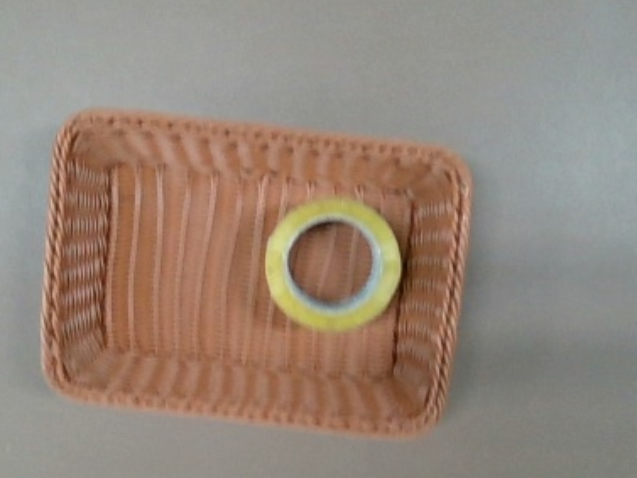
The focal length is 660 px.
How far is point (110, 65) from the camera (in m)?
0.585
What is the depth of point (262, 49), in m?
0.582
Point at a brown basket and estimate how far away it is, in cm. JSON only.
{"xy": [161, 316], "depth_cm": 60.4}
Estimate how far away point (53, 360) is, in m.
0.551
